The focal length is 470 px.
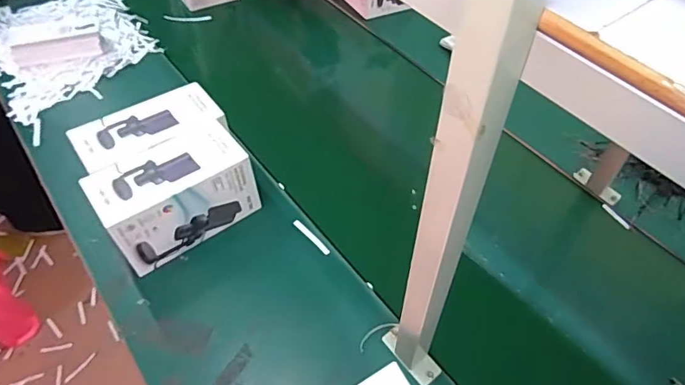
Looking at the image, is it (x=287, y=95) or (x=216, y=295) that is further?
(x=287, y=95)

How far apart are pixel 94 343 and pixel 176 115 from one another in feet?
3.23

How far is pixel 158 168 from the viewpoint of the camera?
32.07 inches

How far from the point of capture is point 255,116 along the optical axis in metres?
1.57

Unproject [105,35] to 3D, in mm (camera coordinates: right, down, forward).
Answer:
(-584, -396, 1245)

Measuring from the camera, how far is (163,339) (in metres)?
0.79

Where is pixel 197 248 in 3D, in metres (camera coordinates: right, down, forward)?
(-0.252, 0.096, 0.896)

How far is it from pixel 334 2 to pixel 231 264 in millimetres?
896

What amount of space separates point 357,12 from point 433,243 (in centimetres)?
102.7

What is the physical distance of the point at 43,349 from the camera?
5.063 ft

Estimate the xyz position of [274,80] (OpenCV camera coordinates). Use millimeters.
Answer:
(-215, -371, 1567)

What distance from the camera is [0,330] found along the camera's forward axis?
1510 mm

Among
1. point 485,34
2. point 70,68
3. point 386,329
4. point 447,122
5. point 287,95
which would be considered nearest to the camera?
point 485,34

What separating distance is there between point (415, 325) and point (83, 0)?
50.59 inches

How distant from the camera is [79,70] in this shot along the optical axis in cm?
117.7

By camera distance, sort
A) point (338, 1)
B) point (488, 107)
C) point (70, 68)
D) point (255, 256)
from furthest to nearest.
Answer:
point (338, 1)
point (70, 68)
point (255, 256)
point (488, 107)

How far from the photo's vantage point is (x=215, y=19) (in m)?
1.44

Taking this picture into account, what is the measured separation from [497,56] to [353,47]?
1.21 metres

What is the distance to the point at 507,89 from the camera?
0.32 metres

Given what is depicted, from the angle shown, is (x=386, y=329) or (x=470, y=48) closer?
(x=470, y=48)

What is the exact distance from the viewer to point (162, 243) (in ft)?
2.75

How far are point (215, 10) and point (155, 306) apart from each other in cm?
91.9

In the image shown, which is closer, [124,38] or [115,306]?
[115,306]
